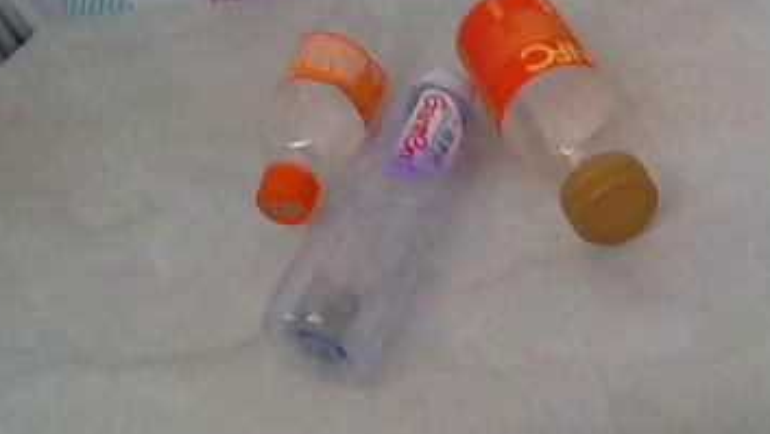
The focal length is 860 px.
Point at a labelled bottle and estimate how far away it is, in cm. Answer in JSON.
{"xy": [550, 101], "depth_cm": 41.1}
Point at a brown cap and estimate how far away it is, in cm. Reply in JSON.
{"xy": [609, 195], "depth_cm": 36.9}
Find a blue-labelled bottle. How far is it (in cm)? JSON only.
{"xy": [337, 308], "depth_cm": 35.7}
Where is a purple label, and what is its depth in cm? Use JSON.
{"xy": [430, 140], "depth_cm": 41.4}
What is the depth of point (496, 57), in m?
0.42
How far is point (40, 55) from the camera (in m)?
0.76
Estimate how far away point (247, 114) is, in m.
0.57
